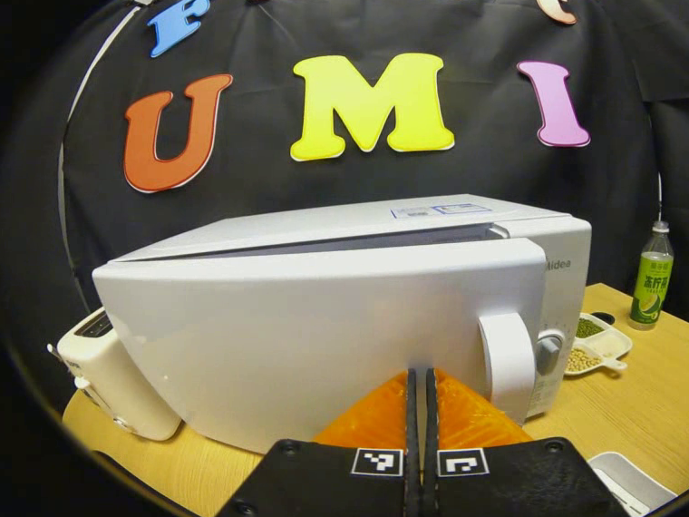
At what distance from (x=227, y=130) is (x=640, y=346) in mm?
921

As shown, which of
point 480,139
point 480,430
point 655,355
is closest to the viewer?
point 480,430

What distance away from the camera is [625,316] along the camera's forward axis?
1.087 ft

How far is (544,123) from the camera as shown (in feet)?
1.677

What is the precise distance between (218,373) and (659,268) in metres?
0.554

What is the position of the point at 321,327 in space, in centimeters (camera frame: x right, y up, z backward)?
(-1.3, -3.8, -13.8)

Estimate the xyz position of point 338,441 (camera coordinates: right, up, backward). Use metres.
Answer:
(-0.008, -0.072, -0.083)

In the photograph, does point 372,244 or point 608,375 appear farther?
point 608,375

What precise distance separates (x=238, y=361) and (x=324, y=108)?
59.7 cm

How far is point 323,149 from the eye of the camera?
0.582 m

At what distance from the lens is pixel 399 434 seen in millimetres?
84

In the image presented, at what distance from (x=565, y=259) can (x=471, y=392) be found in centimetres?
12.3

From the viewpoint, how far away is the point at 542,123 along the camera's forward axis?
51.3 cm

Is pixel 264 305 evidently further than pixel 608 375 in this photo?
No

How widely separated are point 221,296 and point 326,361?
0.066 meters

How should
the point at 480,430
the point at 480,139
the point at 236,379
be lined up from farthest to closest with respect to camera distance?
the point at 480,139 > the point at 236,379 > the point at 480,430

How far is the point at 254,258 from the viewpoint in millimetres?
148

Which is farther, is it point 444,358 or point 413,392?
point 444,358

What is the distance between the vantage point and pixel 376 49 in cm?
52.8

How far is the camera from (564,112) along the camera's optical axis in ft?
1.606

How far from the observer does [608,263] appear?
565 mm

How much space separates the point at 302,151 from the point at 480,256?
0.548 m

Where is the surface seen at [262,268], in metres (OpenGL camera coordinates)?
(-0.041, -0.005, -0.140)
